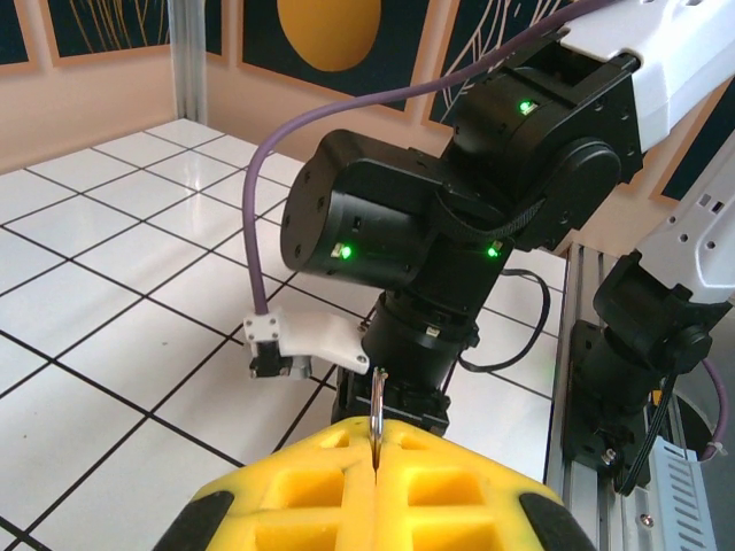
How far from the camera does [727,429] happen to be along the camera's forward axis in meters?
0.446

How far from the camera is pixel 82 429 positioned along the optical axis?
32.8cm

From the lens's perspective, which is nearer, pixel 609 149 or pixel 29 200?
pixel 609 149

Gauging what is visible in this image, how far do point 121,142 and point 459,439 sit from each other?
2.147 ft

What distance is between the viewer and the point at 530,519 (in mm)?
58

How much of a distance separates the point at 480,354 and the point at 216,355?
261 mm

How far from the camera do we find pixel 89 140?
0.711 meters

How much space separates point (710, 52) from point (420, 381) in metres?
0.210

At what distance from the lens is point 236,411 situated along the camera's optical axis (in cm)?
36.5

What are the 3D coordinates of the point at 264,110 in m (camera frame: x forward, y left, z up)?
(0.818, 0.182, 0.302)

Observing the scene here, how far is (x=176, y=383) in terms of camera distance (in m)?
0.375

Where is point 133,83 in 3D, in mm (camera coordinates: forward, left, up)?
(748, 385, 324)

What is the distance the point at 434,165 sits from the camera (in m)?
0.225

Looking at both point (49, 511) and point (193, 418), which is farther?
point (193, 418)

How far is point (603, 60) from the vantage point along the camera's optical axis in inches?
7.78

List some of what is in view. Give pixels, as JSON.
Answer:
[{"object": "thin tan wire keyring", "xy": [376, 411]}]

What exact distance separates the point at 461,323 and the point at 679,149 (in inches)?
21.05

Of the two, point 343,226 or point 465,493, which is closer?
point 465,493
